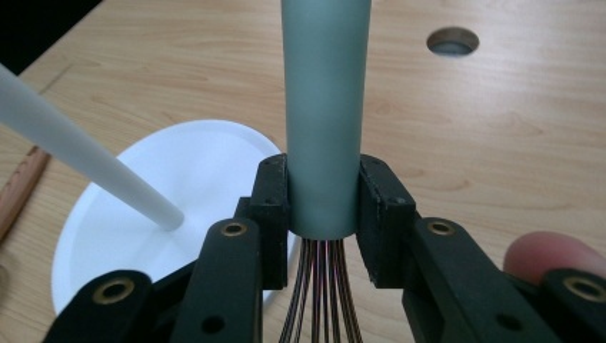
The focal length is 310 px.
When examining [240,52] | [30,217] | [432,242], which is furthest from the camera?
[240,52]

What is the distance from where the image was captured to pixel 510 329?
49mm

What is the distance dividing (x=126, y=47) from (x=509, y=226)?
0.487 m

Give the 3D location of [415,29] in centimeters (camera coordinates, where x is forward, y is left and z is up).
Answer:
(33.6, -12.3, 15.4)

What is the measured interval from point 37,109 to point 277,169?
0.125m

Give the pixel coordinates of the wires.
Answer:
(322, 293)

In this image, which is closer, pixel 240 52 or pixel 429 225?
pixel 429 225

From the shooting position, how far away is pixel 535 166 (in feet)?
0.758

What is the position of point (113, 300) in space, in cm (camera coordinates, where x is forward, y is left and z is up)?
(5.4, 3.3, -2.3)

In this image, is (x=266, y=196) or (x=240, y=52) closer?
(x=266, y=196)

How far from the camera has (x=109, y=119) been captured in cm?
35.0

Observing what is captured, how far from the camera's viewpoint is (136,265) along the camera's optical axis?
0.239 m

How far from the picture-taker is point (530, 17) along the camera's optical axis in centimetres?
31.3

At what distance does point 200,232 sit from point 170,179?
6.5 cm

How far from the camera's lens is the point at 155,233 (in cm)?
25.0

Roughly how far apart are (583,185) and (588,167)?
0.62 inches

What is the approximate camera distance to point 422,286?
73mm

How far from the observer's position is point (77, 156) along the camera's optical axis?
16.4cm
